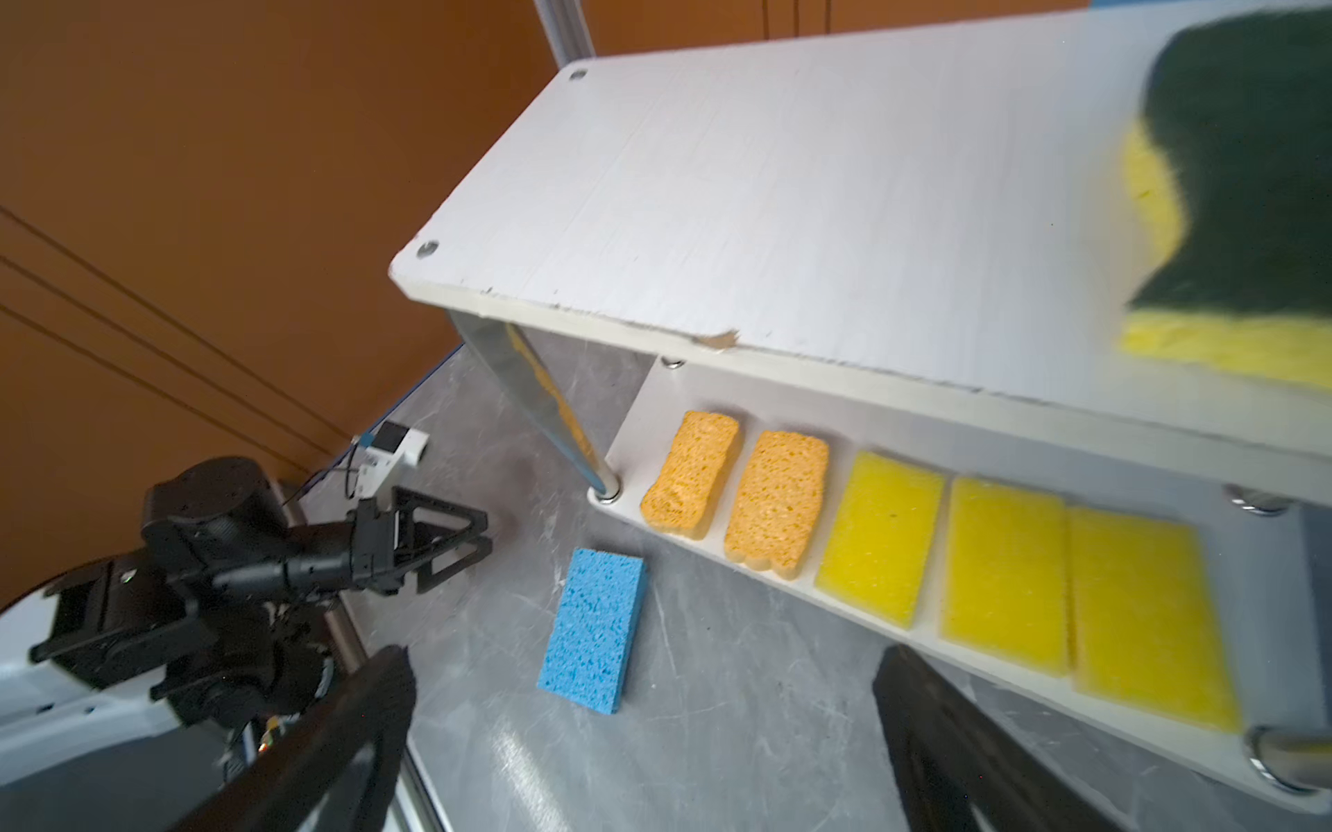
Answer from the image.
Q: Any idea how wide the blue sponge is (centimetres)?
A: 7.7 cm.
